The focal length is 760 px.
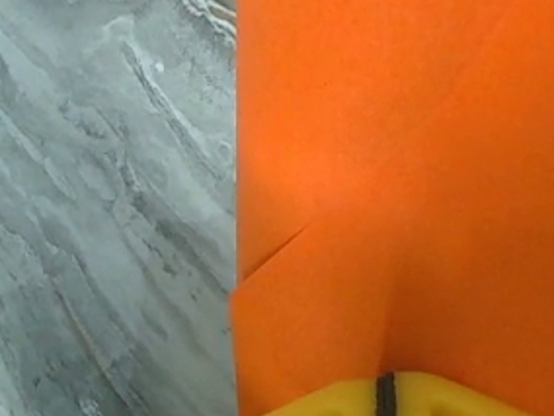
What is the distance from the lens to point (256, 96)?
0.101 metres

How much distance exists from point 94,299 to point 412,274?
0.250 feet

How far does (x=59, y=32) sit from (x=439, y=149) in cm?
7.8

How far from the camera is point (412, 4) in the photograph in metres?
0.079

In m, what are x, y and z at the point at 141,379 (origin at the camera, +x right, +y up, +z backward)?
(-0.023, -0.029, -0.140)

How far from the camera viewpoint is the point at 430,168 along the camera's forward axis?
81 mm

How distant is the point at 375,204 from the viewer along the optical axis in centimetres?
8.8

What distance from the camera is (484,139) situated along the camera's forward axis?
2.96 inches

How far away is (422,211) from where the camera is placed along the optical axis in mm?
83

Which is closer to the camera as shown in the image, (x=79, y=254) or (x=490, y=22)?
(x=490, y=22)

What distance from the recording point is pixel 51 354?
16.1cm

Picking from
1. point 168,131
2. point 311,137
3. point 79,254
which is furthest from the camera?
point 79,254

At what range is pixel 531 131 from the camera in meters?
0.071

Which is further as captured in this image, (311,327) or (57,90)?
(57,90)

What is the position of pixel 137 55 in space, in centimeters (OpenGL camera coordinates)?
(-2.1, 2.3, -11.8)

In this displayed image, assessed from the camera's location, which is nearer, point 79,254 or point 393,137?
point 393,137

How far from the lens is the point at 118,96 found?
12.4cm

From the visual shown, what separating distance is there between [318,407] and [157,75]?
2.23 inches

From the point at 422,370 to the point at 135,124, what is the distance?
0.060m

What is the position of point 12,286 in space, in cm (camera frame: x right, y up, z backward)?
(-5.3, -1.5, -16.6)

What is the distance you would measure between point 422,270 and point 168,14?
2.12 inches

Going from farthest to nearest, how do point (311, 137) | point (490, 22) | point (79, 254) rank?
1. point (79, 254)
2. point (311, 137)
3. point (490, 22)
